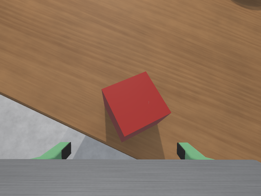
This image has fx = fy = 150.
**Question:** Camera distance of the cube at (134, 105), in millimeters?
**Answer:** 170 mm or so.

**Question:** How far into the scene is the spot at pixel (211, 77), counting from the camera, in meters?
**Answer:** About 0.270 m from the camera.

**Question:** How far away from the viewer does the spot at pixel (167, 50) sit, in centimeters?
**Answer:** Around 28.3 cm.

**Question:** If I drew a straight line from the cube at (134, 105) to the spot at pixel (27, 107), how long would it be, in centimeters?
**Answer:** Around 111.8 cm.

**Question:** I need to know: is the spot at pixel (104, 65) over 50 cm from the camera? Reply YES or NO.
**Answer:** NO

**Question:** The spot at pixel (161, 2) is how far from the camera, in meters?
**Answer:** It's 0.333 m away.

